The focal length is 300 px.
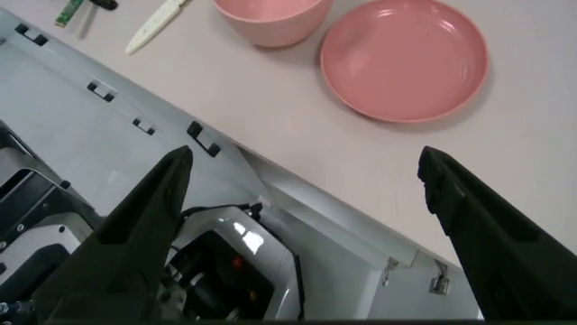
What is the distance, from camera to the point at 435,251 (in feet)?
0.84

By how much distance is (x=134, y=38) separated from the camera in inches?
16.37

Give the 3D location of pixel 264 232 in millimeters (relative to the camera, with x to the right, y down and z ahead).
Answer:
(-63, 214, 896)

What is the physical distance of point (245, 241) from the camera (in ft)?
2.97

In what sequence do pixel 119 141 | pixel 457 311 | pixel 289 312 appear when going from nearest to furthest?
pixel 457 311
pixel 289 312
pixel 119 141

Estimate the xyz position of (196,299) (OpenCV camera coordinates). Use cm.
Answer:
(-27.5, 42.7, 90.8)

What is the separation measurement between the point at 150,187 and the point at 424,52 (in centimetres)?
33.5

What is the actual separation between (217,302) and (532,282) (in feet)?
3.12

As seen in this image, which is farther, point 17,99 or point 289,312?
point 17,99

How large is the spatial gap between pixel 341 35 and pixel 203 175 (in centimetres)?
98.0

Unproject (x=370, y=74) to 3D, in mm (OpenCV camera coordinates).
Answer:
(97, -101, 332)

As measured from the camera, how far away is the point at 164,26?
0.42 meters

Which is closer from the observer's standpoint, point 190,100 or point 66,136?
point 190,100

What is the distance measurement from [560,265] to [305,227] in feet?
3.21

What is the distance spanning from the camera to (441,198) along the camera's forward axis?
10.7 centimetres

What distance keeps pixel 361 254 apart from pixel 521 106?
0.72 metres

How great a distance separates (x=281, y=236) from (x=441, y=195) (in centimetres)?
95.6

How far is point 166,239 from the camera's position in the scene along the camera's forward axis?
96mm

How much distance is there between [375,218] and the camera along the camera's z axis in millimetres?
276

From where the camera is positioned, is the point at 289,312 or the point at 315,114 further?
the point at 289,312

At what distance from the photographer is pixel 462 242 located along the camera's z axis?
9.4 centimetres

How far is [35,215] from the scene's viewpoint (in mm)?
367

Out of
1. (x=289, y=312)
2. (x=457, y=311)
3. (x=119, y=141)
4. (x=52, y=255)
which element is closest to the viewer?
(x=457, y=311)
